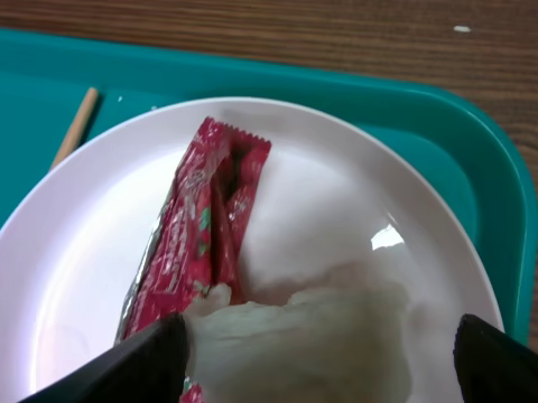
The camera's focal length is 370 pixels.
Input: Tell me the distance from the viewpoint to the red wrapper. Measure in inches. No need to be exact. Just the number.
Output: 5
Input: Tell me how much farther the gripper must advance to line up with the white plate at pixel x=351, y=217. Measure in inches. No need to be exact. Just the number.
Output: 2
Input: Relative to the gripper, is the white plate on the left? True or false?
Output: False
